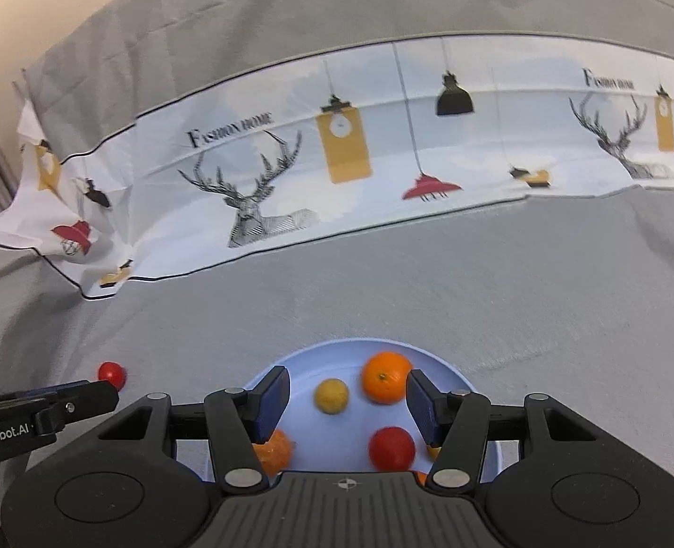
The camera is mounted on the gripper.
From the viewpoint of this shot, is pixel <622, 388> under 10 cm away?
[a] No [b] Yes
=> a
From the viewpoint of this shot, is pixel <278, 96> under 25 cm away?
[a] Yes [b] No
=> b
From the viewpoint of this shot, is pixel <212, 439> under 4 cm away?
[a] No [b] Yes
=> a
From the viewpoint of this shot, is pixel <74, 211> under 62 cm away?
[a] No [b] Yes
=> b
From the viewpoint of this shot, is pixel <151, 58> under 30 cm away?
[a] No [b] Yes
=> a
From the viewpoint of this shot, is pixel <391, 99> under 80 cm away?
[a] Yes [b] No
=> a
